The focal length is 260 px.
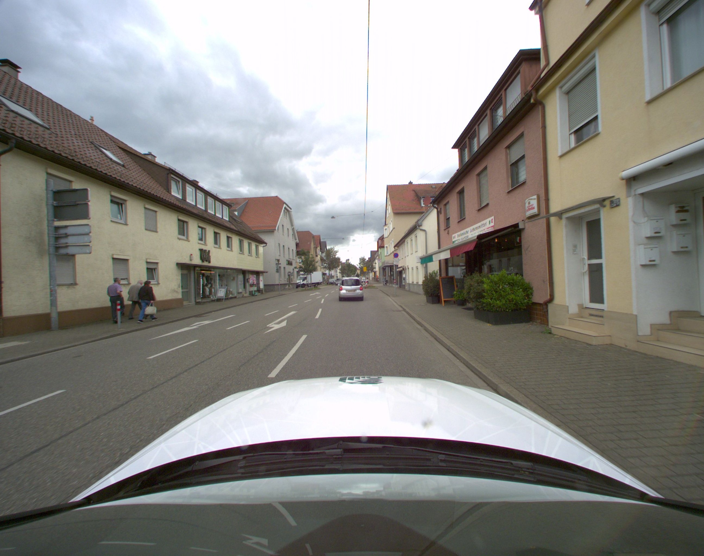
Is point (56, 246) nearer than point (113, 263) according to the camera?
Yes

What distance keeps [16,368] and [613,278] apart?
11.6 m

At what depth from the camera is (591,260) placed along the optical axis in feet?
18.4

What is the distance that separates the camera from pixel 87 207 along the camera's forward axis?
8.92m

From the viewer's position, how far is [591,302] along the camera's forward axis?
5.64 meters

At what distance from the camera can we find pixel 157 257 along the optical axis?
46.1 feet

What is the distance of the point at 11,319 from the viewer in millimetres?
7920

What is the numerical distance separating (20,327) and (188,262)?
8880 mm

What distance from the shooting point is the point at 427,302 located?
1409cm

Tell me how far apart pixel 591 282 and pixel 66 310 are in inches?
625

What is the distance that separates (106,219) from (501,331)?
15393 millimetres

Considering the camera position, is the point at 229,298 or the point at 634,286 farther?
the point at 229,298

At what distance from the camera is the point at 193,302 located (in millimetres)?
17106

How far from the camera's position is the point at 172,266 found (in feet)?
49.7

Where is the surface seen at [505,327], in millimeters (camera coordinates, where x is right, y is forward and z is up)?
(3812, 6745, -1288)

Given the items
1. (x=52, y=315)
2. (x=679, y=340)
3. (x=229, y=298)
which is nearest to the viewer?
(x=679, y=340)

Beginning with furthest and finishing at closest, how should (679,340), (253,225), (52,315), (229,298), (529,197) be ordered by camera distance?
(253,225)
(229,298)
(52,315)
(529,197)
(679,340)

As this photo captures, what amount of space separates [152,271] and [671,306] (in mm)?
18571

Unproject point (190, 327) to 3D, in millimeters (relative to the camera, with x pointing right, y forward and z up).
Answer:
(-5931, 9397, -1790)

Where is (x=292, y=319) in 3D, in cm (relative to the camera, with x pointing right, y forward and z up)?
(-242, 992, -160)

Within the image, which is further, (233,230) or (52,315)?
(233,230)

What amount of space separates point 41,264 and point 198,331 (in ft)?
19.4

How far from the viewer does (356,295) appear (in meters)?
16.8
